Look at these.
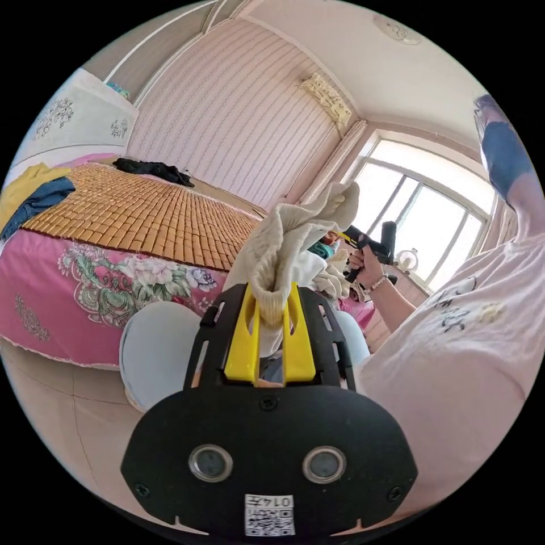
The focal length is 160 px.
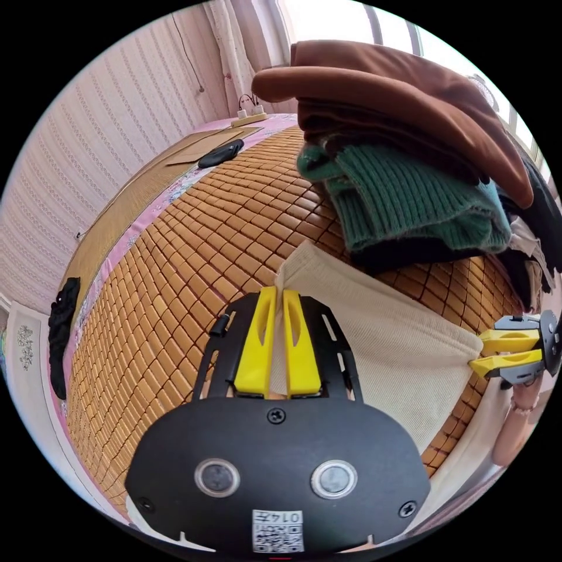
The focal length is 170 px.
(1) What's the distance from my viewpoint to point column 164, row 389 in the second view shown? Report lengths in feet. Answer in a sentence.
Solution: Point column 164, row 389 in the second view shown is at a depth of 0.6 feet.
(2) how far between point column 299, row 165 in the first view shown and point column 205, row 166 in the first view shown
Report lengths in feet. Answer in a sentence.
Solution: Point column 299, row 165 in the first view shown and point column 205, row 166 in the first view shown sit about 4.9 feet from each other.
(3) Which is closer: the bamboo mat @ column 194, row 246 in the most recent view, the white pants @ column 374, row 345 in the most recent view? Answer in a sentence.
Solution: Of the bamboo mat @ column 194, row 246 in the most recent view and the white pants @ column 374, row 345 in the most recent view, the camera is closer to the white pants.
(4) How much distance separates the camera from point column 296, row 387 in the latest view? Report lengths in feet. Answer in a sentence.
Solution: The camera is separated from point column 296, row 387 in the latest view by 0.2 feet.
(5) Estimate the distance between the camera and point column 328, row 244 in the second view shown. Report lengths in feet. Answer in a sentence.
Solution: The z-distance from the camera to point column 328, row 244 in the second view shown is 0.8 feet.
